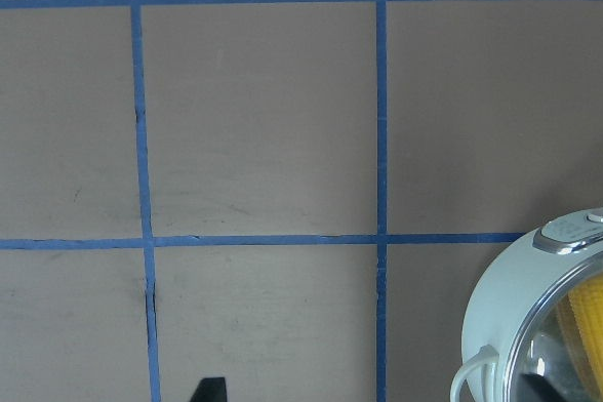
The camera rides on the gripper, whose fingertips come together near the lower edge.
### Find the left/right offset of the pot at pixel (x=497, y=308) relative to the tips of the gripper.
A. 129 millimeters to the left
B. 129 millimeters to the right
B.

### depth from camera for the pot at pixel (x=497, y=308)
A. 402 millimeters
B. 246 millimeters
C. 151 millimeters
D. 93 millimeters
A.

